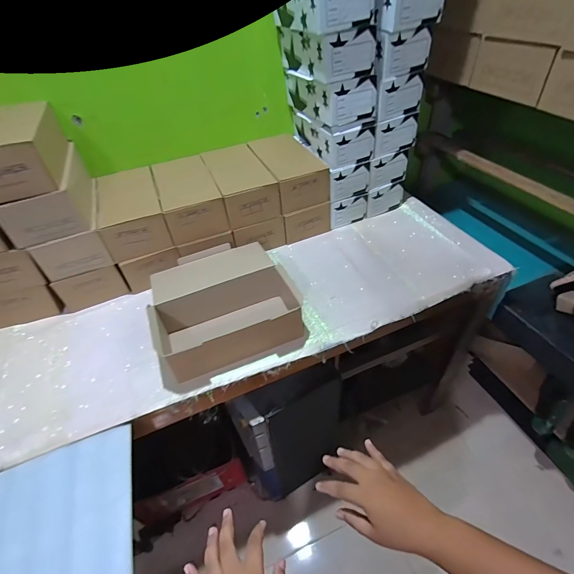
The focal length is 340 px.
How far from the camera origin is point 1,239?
0.68m

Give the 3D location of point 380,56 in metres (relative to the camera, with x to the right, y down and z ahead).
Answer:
(0.208, -0.513, 0.754)

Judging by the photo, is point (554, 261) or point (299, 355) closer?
point (299, 355)

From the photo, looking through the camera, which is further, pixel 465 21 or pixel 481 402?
pixel 481 402

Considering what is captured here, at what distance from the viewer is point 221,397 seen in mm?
660

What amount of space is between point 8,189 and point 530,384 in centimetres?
151.4

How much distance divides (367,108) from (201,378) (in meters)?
0.72

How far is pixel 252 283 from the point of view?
0.80 metres

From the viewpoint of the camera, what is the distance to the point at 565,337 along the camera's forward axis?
831mm

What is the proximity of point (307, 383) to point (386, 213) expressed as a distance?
1.799 ft

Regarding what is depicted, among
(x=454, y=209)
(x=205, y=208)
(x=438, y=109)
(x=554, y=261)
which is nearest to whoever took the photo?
(x=205, y=208)

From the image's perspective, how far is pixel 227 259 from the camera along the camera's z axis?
807mm

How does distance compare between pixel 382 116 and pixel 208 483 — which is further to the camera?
pixel 208 483

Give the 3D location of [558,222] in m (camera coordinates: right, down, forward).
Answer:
(0.903, -0.214, 1.131)

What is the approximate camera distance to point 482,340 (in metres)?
1.23

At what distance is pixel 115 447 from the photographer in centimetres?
59.0

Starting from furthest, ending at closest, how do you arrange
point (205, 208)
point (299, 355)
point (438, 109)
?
point (438, 109) > point (205, 208) > point (299, 355)

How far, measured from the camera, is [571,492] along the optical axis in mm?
1140

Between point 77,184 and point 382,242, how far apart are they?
0.85 meters

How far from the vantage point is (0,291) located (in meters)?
0.74

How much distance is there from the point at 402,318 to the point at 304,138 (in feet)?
1.95

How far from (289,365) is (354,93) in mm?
622

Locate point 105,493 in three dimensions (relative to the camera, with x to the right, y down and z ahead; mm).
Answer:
(-285, 325, 534)
